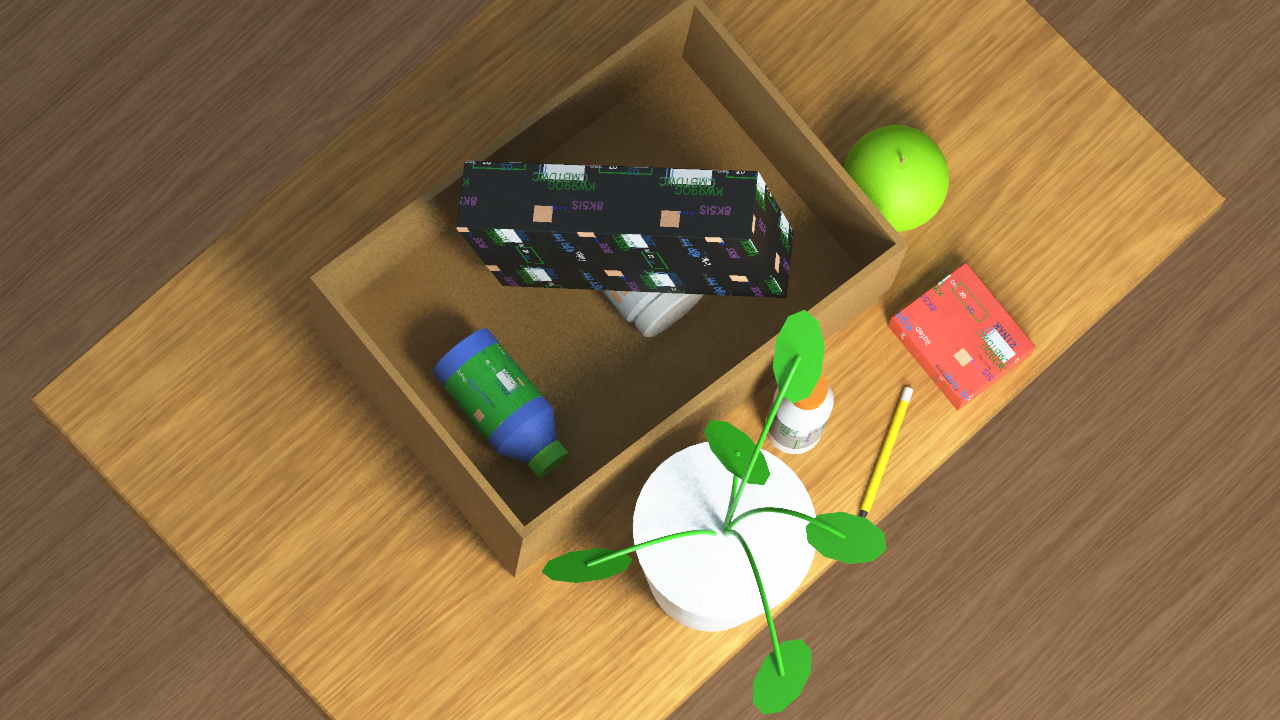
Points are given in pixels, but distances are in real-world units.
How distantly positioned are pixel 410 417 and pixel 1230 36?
151.0 cm

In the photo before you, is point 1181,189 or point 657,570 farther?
point 1181,189

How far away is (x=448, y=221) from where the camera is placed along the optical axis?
3797 mm

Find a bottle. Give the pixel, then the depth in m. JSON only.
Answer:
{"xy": [801, 419], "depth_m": 3.711}

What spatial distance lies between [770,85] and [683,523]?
0.360 meters

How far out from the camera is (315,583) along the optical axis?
12.241ft

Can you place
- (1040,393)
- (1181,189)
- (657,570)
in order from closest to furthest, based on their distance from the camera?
1. (657,570)
2. (1181,189)
3. (1040,393)

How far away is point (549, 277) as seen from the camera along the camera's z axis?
3738mm

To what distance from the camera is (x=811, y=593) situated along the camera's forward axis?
472.9 centimetres

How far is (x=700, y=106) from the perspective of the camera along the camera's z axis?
3864mm

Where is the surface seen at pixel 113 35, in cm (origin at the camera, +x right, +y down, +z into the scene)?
(-52.7, -32.5, 483.9)

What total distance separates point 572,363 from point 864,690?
1.002 meters

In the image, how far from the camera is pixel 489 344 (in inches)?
147.30

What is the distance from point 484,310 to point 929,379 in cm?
35.5

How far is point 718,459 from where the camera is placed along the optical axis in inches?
143.84

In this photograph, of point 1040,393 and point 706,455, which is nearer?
point 706,455

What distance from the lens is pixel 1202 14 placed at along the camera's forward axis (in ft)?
16.192

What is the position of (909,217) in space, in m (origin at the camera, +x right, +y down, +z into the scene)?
(0.212, -0.112, 3.795)
